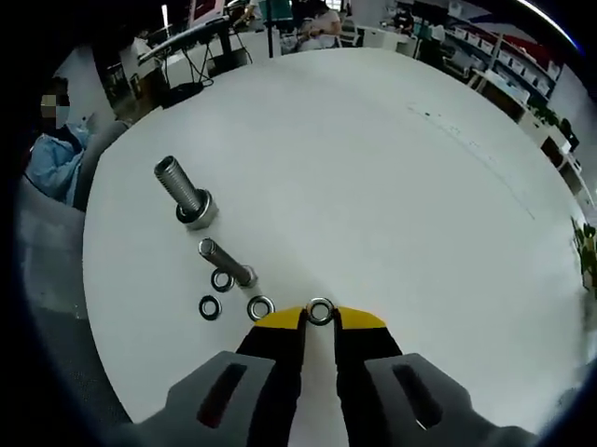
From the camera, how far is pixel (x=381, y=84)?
around 31.8 centimetres
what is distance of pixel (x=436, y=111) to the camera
around 27.5 centimetres
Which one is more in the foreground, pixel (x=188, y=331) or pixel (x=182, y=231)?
pixel (x=188, y=331)
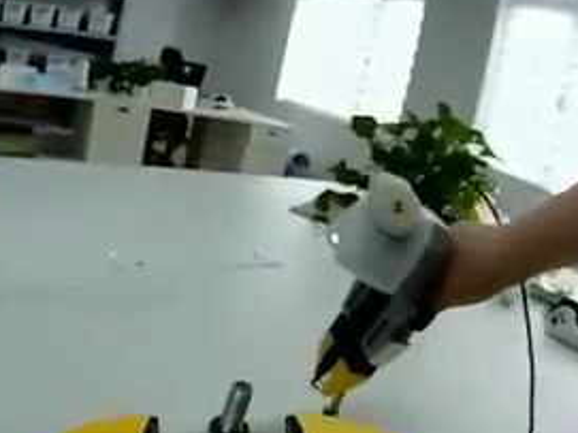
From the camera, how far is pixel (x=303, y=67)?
around 434.9 centimetres
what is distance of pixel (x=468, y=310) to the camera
around 82.8 centimetres
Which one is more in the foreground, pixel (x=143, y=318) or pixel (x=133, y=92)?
pixel (x=143, y=318)
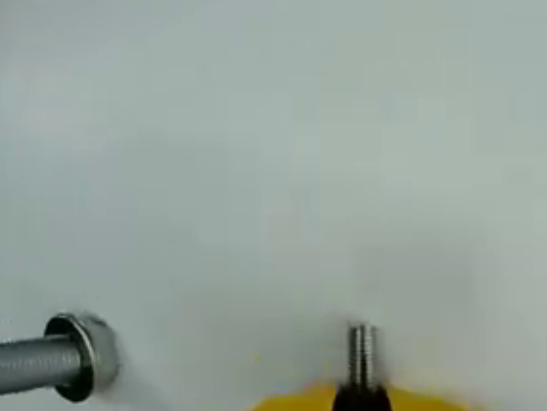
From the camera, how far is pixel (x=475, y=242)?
around 11.7 centimetres
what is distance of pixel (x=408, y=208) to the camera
around 12.7 centimetres
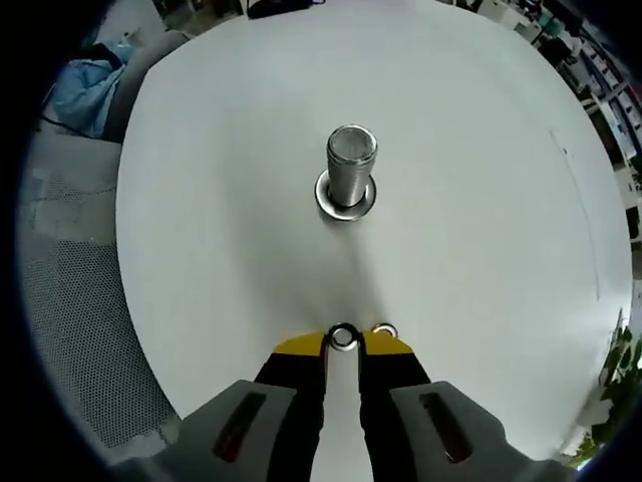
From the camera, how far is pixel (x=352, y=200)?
around 11.2 centimetres
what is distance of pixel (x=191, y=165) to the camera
around 14.1 centimetres
